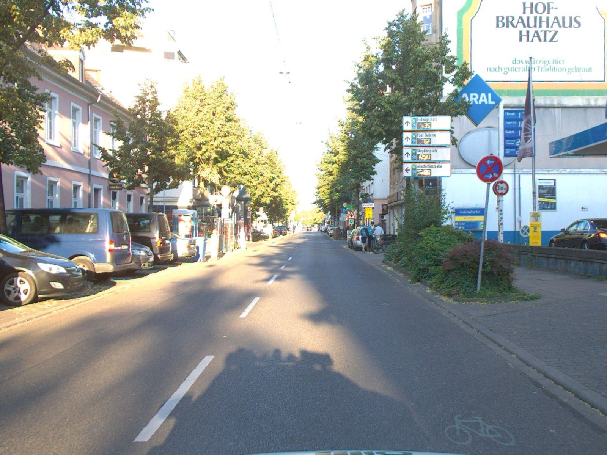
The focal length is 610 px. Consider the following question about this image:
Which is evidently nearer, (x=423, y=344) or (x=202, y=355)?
(x=202, y=355)

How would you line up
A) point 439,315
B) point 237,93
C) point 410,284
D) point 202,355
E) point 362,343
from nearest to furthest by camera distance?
point 202,355 → point 362,343 → point 439,315 → point 410,284 → point 237,93

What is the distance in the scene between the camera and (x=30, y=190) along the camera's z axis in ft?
88.7

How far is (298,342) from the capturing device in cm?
805

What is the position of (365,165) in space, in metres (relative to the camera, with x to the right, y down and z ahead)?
(4.92, -4.67, 48.43)

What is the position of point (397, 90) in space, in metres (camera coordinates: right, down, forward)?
(3.86, -5.35, 24.87)

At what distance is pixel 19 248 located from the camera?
44.6 feet

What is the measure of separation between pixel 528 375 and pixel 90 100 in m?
32.0

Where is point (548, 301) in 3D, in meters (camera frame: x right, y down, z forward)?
(4.76, 1.37, 11.70)

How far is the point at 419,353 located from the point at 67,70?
406 inches

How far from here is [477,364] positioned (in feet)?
22.5

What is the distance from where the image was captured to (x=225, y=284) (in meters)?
16.4

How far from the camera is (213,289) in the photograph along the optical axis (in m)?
15.2

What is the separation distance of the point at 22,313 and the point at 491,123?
29.7 m

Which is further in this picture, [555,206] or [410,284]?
[555,206]

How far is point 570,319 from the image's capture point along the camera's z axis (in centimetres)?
952

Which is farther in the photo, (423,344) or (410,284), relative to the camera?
(410,284)

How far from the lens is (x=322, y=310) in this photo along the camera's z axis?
439 inches

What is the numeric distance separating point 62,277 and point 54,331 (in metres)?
3.40

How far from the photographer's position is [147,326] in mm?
9559

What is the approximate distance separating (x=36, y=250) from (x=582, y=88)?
3201cm

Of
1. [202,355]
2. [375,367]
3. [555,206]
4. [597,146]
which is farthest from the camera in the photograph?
[555,206]

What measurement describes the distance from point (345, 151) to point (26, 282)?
3874 centimetres
